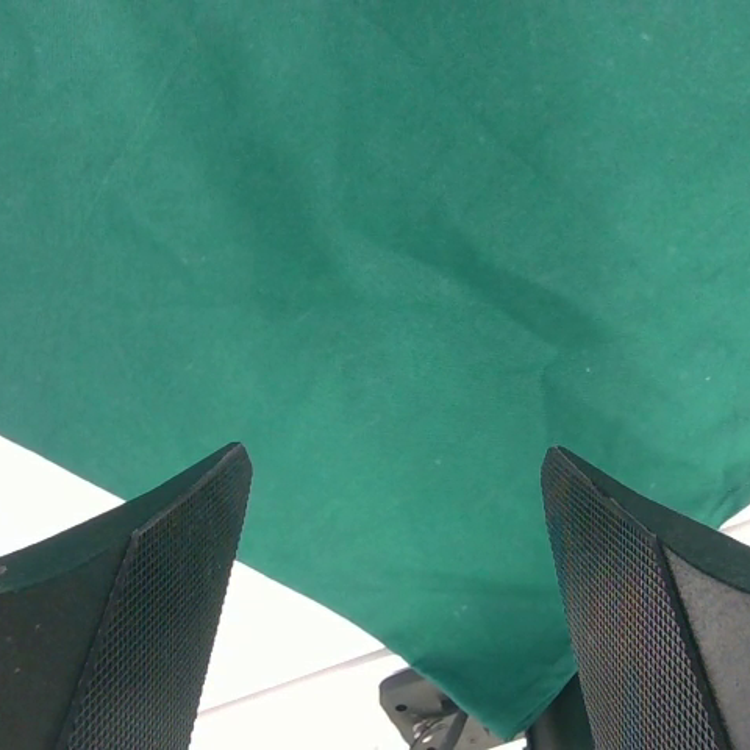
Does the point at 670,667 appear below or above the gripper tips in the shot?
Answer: The point at 670,667 appears below the gripper tips in the shot.
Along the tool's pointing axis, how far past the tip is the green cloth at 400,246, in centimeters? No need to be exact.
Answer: Estimated 10 centimeters.
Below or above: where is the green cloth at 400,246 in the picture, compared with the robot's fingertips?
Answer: The green cloth at 400,246 appears above the robot's fingertips in the picture.
